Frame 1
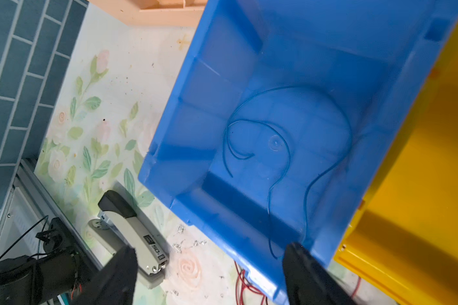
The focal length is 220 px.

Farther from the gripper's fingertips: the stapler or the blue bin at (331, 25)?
The stapler.
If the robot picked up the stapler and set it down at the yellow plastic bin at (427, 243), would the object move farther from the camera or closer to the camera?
Closer.
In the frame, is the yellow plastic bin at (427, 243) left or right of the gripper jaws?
Right.
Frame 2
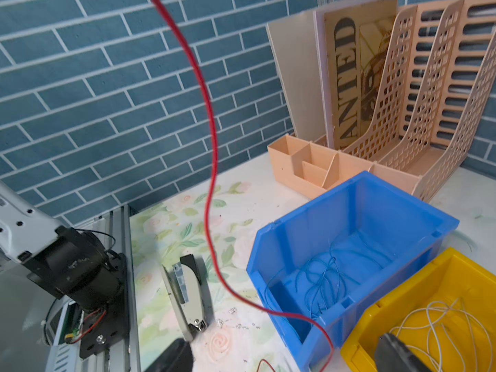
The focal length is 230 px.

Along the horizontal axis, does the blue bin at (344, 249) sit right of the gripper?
Yes.
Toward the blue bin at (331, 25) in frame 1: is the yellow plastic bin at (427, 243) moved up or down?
Up.
